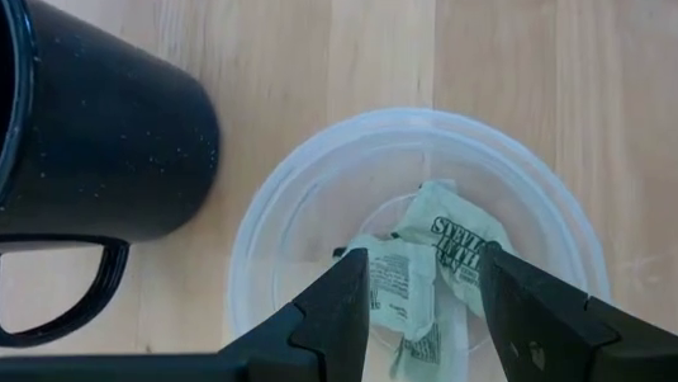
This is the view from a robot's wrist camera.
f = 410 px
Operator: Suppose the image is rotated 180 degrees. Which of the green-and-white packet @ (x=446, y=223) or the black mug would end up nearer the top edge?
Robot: the green-and-white packet
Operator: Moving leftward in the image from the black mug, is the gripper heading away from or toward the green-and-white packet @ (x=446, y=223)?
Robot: away from
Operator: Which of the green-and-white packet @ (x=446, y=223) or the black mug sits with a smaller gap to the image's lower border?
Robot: the green-and-white packet
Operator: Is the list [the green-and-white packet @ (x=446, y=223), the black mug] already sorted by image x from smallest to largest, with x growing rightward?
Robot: no
